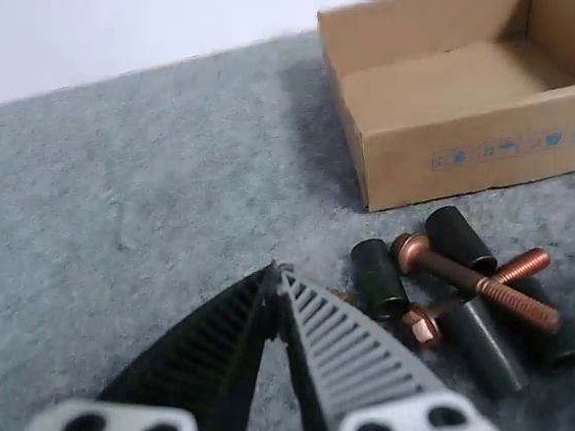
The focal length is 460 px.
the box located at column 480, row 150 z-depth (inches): 8.3
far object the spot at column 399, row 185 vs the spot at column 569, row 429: spot at column 399, row 185
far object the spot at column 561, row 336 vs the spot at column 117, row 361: spot at column 117, row 361
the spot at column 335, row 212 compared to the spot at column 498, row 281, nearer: spot at column 498, row 281
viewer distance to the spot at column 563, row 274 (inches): 7.8
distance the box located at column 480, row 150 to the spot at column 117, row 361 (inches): 7.6
